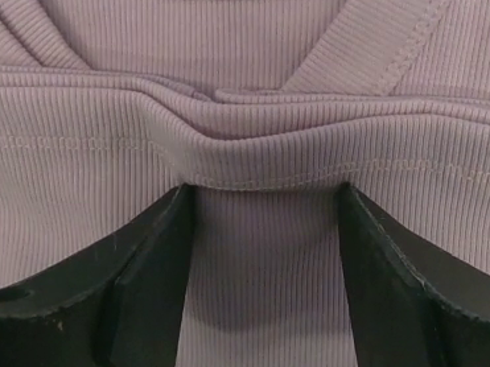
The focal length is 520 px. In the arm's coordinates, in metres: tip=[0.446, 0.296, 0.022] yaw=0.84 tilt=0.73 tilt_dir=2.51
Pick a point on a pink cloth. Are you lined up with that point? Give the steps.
Pink cloth: at (280, 7)
Going straight down, the gripper lands at: (264, 200)
Offset right in the picture ≈ 0.004 m
Offset up in the picture ≈ 0.054 m
Picture right, in the arm's axes = (cos(yaw), sin(yaw)) = (cos(0.84), sin(0.84)) = (0.667, 0.745)
Picture up, in the arm's axes = (-sin(yaw), cos(yaw)) = (-0.745, 0.667)
Move = offset right × picture right + offset up × picture up = 0.004 × (0.667, 0.745) + 0.054 × (-0.745, 0.667) = (-0.038, 0.039) m
Target = tip + move = (0.446, 0.296) + (-0.038, 0.039) = (0.408, 0.335) m
Length of the move = √((-0.038)² + 0.039²) = 0.054 m
Lined up (within 0.02 m)? 0.054 ≥ 0.02, so no
